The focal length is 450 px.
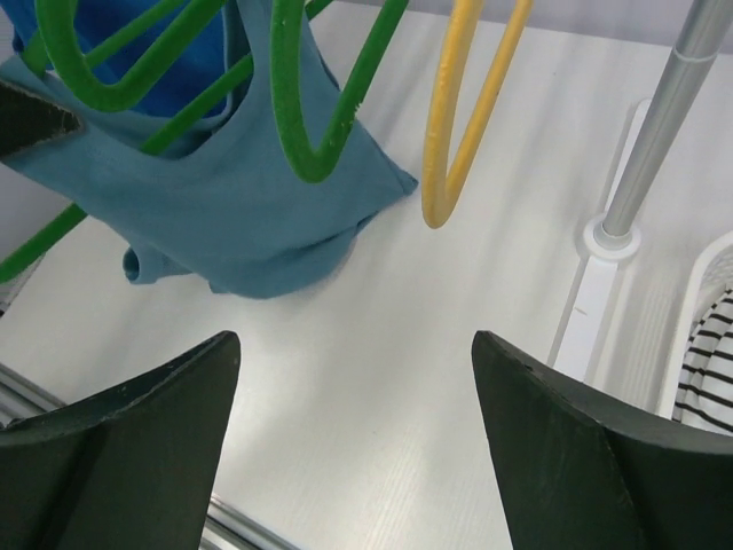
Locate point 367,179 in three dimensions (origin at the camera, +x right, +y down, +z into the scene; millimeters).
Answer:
(1, -111, 502)

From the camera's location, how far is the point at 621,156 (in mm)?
510

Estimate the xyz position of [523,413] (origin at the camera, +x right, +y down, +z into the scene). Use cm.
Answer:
(3.7, 3.1, 10.4)

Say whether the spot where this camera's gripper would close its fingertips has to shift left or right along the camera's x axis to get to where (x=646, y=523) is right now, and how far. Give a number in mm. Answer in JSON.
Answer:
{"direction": "right", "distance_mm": 43}

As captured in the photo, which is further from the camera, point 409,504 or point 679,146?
point 679,146

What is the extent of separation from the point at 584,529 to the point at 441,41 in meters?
0.689

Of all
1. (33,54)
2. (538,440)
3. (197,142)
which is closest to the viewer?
(538,440)

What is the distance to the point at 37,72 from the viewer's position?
10.05 inches

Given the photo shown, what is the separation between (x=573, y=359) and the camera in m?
0.430

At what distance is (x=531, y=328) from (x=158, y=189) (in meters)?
0.373

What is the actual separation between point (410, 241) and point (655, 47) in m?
0.406

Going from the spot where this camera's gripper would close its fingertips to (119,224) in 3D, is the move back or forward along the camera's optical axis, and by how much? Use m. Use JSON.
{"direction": "forward", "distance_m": 0.173}

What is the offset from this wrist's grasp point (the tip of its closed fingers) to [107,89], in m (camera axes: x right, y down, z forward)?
(-0.114, -0.106, 0.052)

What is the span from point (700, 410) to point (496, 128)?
0.378m

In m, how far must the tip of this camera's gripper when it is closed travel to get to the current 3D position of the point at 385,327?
0.353

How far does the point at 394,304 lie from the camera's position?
1.663 ft

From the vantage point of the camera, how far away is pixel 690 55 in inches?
10.14

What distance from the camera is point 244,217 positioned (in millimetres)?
409

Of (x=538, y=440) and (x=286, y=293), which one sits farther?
(x=286, y=293)

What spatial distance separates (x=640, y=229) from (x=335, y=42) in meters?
0.507

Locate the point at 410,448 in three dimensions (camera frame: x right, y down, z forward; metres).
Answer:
(0.044, 0.169, 0.446)

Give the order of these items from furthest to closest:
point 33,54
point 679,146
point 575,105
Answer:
1. point 575,105
2. point 679,146
3. point 33,54

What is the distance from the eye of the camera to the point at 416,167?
1.872ft

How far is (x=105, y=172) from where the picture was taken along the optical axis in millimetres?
298

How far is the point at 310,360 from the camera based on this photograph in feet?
1.646

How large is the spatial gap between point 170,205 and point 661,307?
1.543 ft

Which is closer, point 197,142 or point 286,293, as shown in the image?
point 197,142
